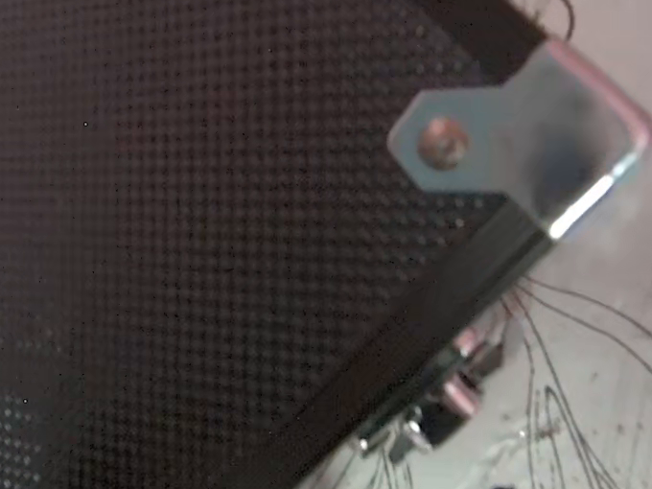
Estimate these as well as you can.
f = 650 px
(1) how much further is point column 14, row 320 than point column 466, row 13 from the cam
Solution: 2.6 centimeters
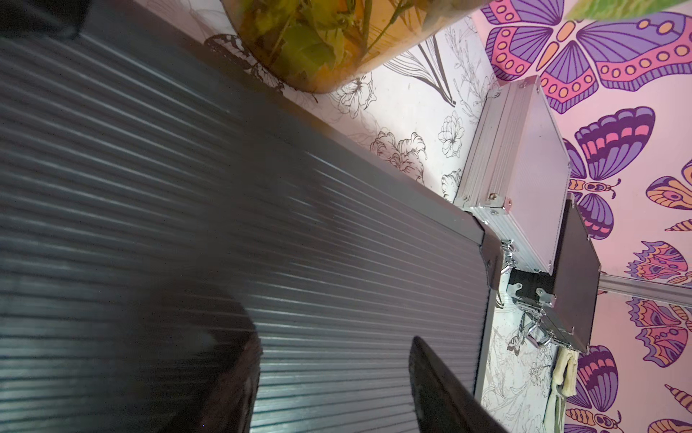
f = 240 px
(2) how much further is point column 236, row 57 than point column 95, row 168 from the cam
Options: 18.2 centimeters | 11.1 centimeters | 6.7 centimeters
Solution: 11.1 centimeters
